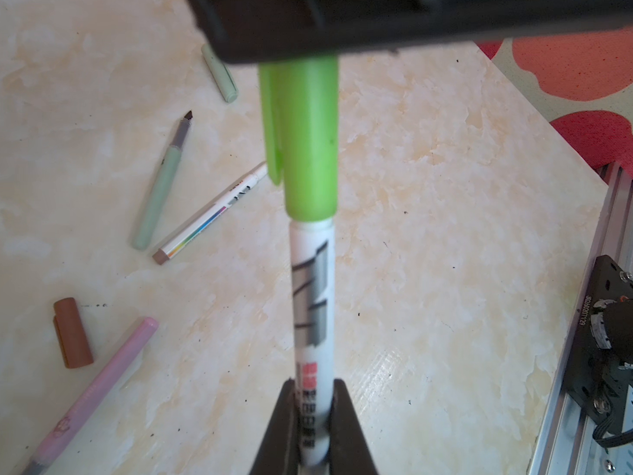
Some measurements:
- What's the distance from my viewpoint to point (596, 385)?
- Approx. 31.6 cm.
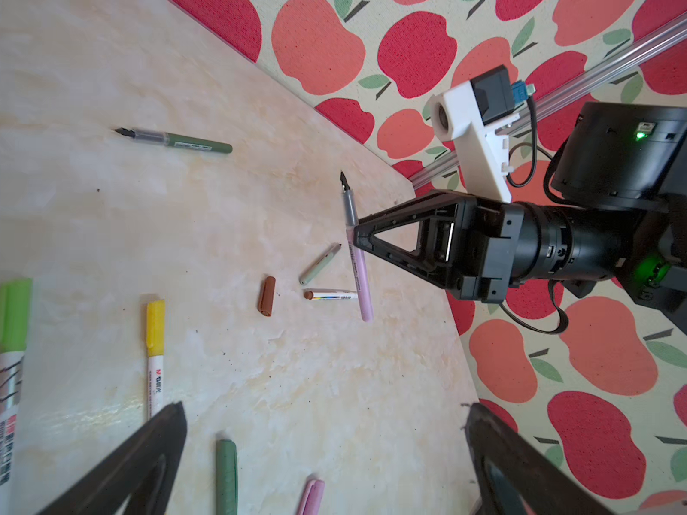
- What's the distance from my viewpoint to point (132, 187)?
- Approx. 24.3 cm.
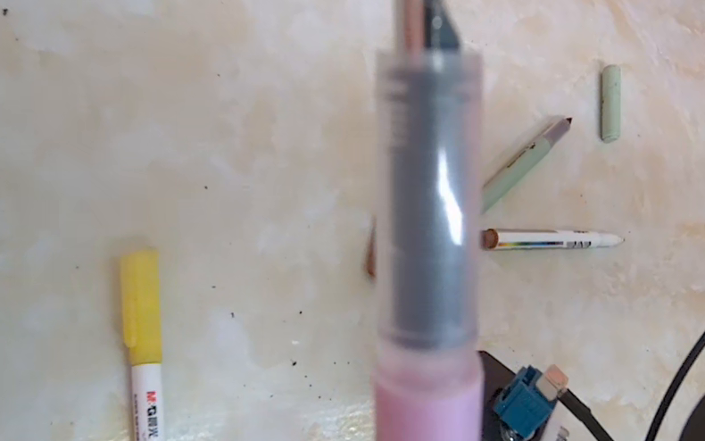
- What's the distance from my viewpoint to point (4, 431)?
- Approx. 20.6 cm.
